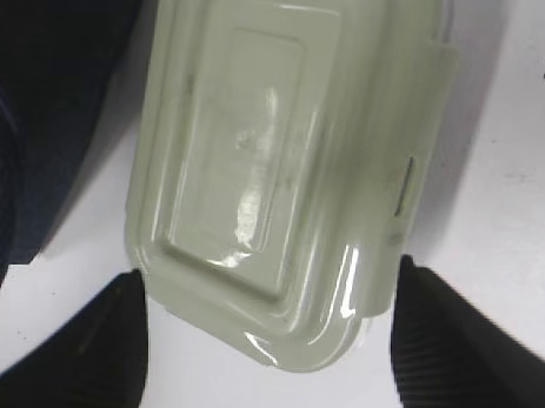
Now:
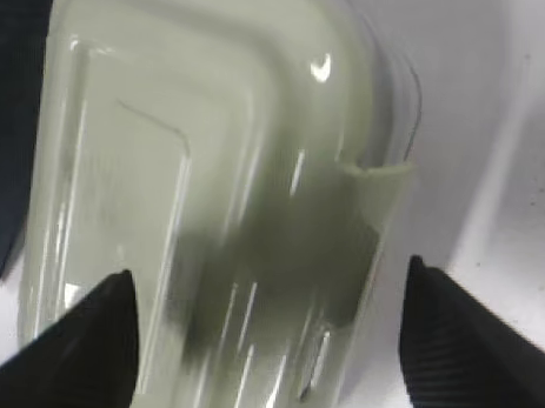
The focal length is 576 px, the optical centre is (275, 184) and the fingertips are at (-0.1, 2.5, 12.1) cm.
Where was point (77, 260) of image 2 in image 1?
[199, 154]
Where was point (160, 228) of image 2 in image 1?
[279, 113]
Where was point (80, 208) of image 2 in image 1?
[202, 113]
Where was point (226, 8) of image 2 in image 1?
out of view
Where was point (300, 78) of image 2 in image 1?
out of view
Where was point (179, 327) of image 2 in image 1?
[297, 184]
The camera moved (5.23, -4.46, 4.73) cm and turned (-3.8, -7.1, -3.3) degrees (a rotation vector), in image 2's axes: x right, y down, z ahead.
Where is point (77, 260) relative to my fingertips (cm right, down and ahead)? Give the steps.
Same point in image 1: (199, 154)
Lens distortion: small
Corrected for the turn = (199, 154) rotated by (3.8, 7.1, 3.3) degrees = (274, 114)
Disparity in x = 274 − 77 = 197 px
Pixels from centre = 274 − 275 = -1 px
Depth = (focal length × move right − pixels from centre × move ahead) ÷ disparity = (576 × 5.23 − (-1) × 4.73) ÷ 197 = (3012.48 − (-4.73)) ÷ 197 = 3017.21 ÷ 197 = 15.3 cm
Right of the camera = (x − centre x) × depth ÷ focal length = (77 − 275) × 15.3 ÷ 576 = -5.3 cm
Down from the camera = (y − centre y) × depth ÷ focal length = (260 − 184) × 15.3 ÷ 576 = 2.0 cm
From the fingertips = (right, down, depth) − fingertips = (-5.3, 2.0, 15.3) − (-0.1, 2.5, 12.1) = (-5.2, -0.5, 3.2) cm
Between the fingers? no
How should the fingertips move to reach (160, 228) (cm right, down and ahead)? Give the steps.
Same point in image 1: (279, 113)
Lens distortion: small
Corrected for the turn = (279, 113) rotated by (3.8, 7.1, 3.3) degrees = (357, 75)
Disparity in x = 357 − 160 = 197 px
Pixels from centre = 357 − 275 = 82 px
Depth = (focal length × move right − pixels from centre × move ahead) ÷ disparity = (576 × 5.23 − 82 × 4.73) ÷ 197 = (3012.48 − 387.86) ÷ 197 = 2624.62 ÷ 197 = 13.3 cm
Right of the camera = (x − centre x) × depth ÷ focal length = (160 − 275) × 13.3 ÷ 576 = -2.7 cm
Down from the camera = (y − centre y) × depth ÷ focal length = (228 − 184) × 13.3 ÷ 576 = 1.0 cm
From the fingertips = (right, down, depth) − fingertips = (-2.7, 1.0, 13.3) − (-0.1, 2.5, 12.1) = (-2.6, -1.5, 1.2) cm
Between the fingers? no
